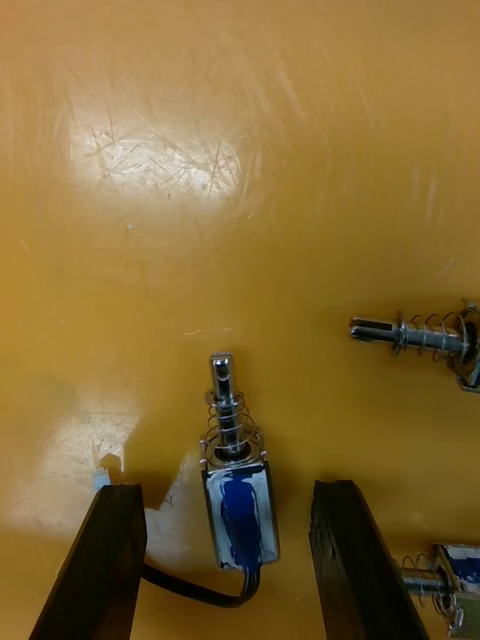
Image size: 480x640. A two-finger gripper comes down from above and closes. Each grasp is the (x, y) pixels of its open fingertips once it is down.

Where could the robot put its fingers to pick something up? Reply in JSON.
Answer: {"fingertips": [[170, 492], [323, 489]]}

